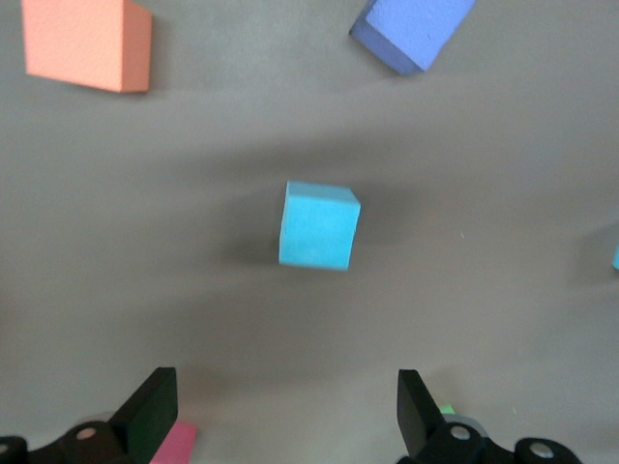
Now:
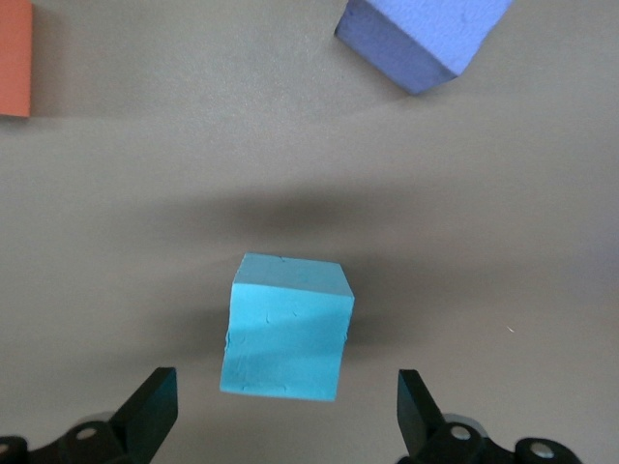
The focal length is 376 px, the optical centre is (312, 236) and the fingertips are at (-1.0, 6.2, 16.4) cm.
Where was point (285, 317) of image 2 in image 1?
[318, 218]
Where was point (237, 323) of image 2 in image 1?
[289, 221]
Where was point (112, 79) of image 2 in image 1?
[202, 64]
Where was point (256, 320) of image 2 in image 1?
[301, 219]
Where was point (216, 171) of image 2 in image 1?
[269, 126]
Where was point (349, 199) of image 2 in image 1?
[356, 145]
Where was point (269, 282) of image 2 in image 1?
[308, 196]
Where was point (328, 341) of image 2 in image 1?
[344, 232]
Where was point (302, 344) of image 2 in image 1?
[328, 234]
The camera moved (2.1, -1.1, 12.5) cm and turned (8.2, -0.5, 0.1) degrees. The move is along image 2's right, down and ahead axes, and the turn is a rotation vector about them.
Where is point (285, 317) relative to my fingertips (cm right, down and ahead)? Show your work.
In image 1: (318, 218)
Lens distortion: small
Corrected for the turn = (318, 218) rotated by (-8.2, 0.5, -0.1) degrees = (321, 272)
Parallax in y = 272 - 317 = -45 px
Pixels from centre = 272 - 236 = 36 px
Depth = (focal length * move down - pixels from centre * move ahead) / parallax = (376 * (-1.1) - 36 * 12.5) / (-45) = (-413.6 - 450) / (-45) = -863.6 / (-45) = 19.2 cm
Right of the camera = (x - centre x) * depth / focal length = (285 - 312) * 19.2 / 376 = -1.4 cm
Down from the camera = (y - centre y) * depth / focal length = (317 - 236) * 19.2 / 376 = 4.1 cm
From the fingertips = (right, down, depth) - fingertips = (-1.4, 4.1, 19.2) - (-1.0, 6.2, 16.4) = (-0.4, -2.1, 2.8) cm
Would closing now pinch that exact spot? no
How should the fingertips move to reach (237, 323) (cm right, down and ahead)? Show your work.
In image 1: (289, 221)
Lens distortion: small
Corrected for the turn = (289, 221) rotated by (-8.2, 0.5, -0.1) degrees = (292, 275)
Parallax in x = 292 - 237 = 55 px
Pixels from centre = 292 - 312 = -20 px
Depth = (focal length * move right - pixels from centre * move ahead) / parallax = (376 * 2.1 - (-20) * 12.5) / 55 = (789.6 - (-250)) / 55 = 1039.6 / 55 = 18.9 cm
Right of the camera = (x - centre x) * depth / focal length = (237 - 312) * 18.9 / 376 = -3.8 cm
Down from the camera = (y - centre y) * depth / focal length = (323 - 236) * 18.9 / 376 = 4.4 cm
From the fingertips = (right, down, depth) - fingertips = (-3.8, 4.4, 18.9) - (-1.0, 6.2, 16.4) = (-2.8, -1.8, 2.5) cm
Would closing now pinch that exact spot? no
